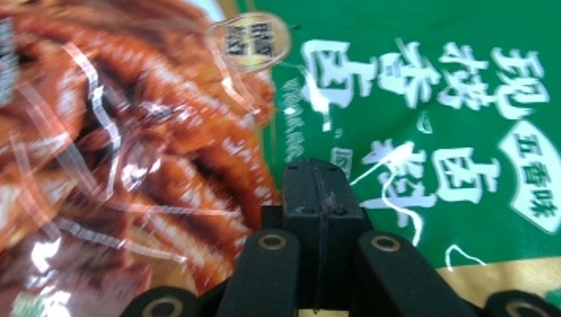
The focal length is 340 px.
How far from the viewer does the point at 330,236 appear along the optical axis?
7.7cm

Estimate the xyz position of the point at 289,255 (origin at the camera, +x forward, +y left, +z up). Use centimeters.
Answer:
(6.7, -0.2, -1.9)

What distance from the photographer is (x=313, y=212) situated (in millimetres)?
78

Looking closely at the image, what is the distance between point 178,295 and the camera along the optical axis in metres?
0.060

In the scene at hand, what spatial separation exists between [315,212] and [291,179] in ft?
0.054

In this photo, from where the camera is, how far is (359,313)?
0.241 ft

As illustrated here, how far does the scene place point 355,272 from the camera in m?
0.072

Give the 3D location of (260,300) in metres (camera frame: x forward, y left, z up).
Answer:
(0.055, 0.003, -0.023)

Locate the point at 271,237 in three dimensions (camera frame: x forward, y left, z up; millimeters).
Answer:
(74, 2, -17)

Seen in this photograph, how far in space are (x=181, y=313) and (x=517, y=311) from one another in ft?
0.182

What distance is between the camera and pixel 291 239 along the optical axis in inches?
2.85

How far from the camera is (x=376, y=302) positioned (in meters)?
0.061

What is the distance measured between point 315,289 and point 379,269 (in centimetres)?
2.1

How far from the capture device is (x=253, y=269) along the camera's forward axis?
63 mm

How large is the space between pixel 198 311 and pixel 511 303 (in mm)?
53

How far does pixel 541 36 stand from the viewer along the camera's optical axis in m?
0.156
